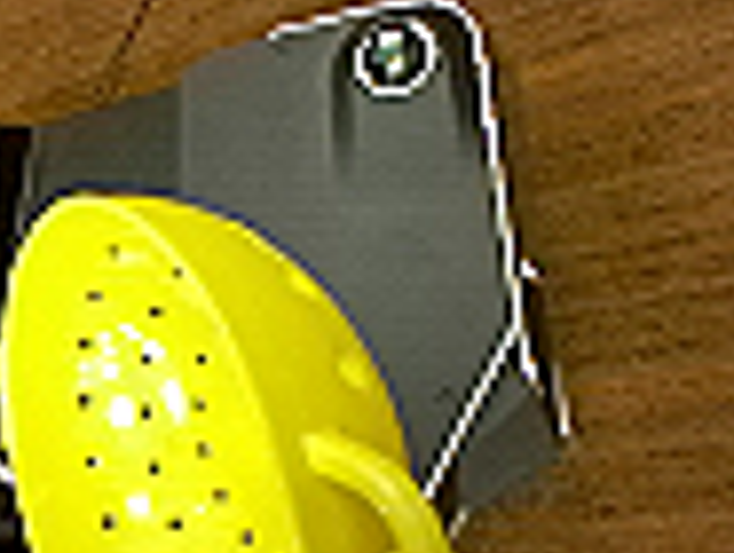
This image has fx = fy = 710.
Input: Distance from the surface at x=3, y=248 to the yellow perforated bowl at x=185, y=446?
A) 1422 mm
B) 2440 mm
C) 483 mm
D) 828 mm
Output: C
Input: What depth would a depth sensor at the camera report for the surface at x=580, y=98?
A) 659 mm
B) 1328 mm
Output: A
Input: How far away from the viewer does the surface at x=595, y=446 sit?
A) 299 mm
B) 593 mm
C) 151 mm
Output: B
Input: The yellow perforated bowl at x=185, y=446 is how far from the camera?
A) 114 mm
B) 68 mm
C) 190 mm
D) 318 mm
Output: C
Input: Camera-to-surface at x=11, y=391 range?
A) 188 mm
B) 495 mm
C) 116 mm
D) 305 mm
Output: A
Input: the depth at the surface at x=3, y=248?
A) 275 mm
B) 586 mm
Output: B
